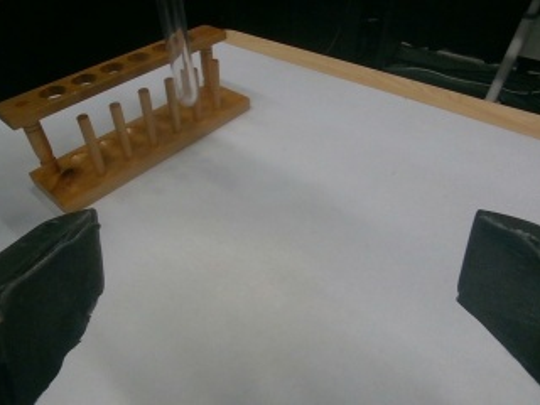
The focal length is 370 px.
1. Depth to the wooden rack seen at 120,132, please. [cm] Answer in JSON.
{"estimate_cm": 32.2}
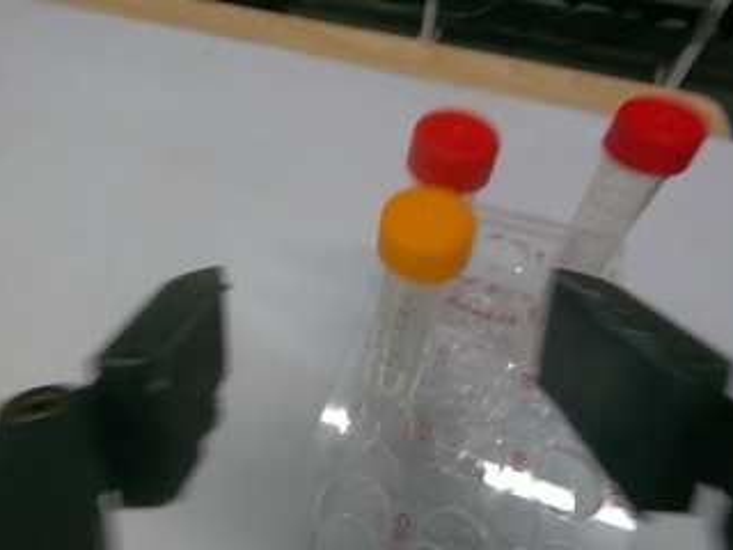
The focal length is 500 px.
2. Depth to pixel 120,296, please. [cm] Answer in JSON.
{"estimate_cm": 23.2}
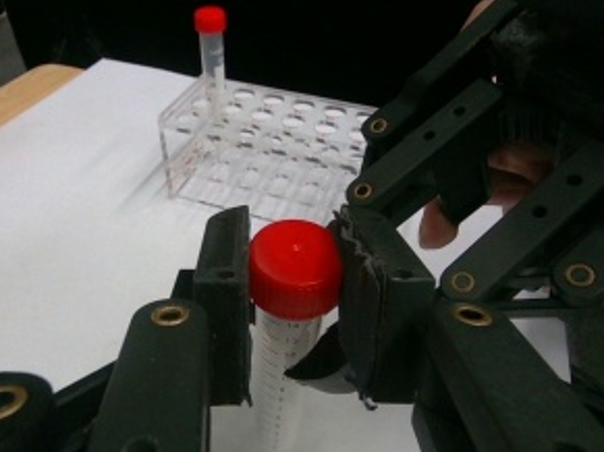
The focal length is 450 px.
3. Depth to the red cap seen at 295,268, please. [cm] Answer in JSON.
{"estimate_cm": 9.2}
